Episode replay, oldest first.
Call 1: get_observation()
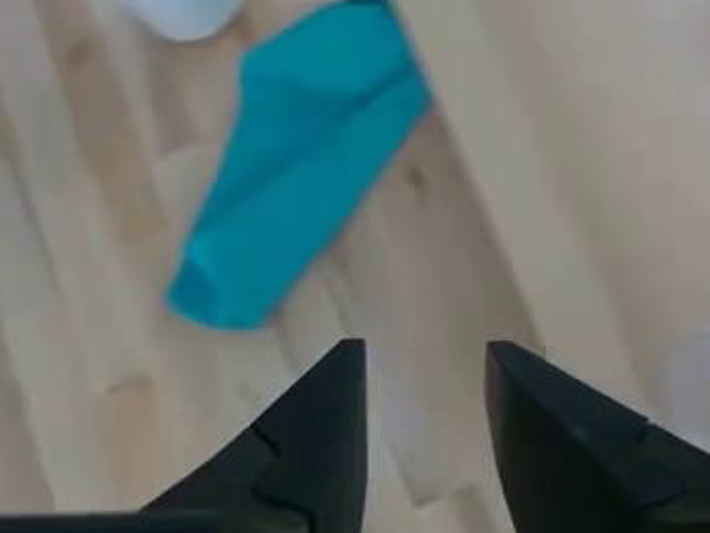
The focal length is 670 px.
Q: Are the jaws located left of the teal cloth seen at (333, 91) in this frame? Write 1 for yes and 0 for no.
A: 0
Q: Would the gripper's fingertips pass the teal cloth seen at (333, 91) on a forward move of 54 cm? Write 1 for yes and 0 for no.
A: 1
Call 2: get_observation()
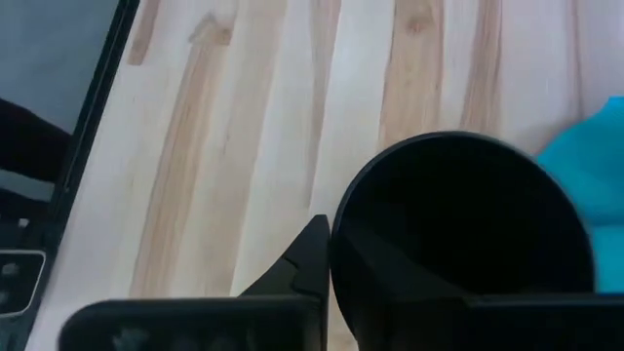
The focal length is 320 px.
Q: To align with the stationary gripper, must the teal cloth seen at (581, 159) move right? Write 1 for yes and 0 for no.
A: 0
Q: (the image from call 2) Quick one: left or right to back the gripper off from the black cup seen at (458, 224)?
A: left
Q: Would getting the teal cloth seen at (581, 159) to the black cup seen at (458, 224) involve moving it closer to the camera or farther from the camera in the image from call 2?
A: closer
